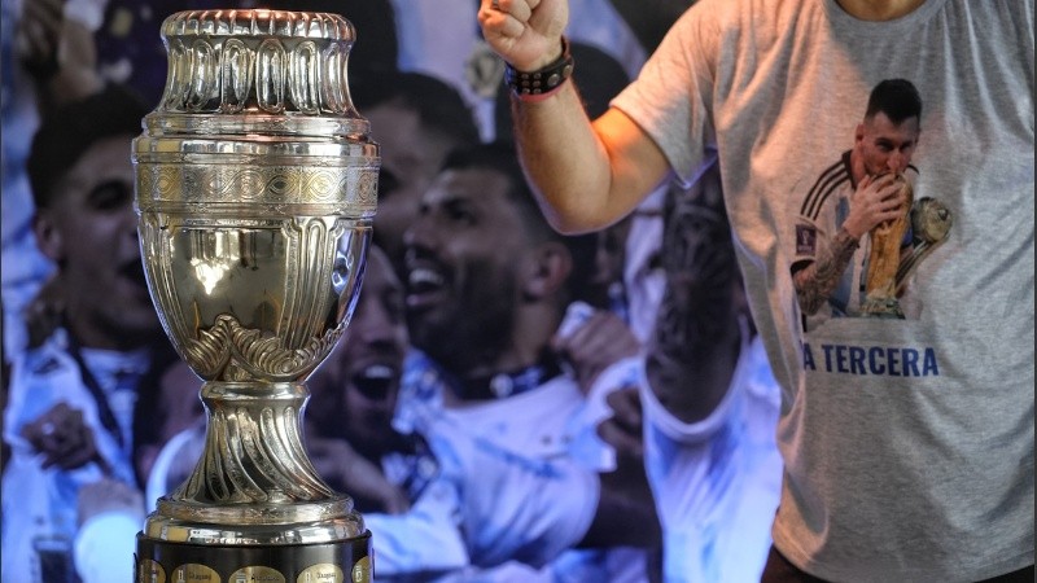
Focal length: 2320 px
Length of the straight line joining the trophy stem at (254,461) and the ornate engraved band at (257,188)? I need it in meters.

0.24 m.

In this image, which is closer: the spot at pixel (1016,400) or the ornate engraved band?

The ornate engraved band.

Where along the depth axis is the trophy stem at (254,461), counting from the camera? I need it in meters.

2.04 m.

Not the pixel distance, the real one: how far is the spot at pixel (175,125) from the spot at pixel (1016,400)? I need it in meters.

1.11 m.

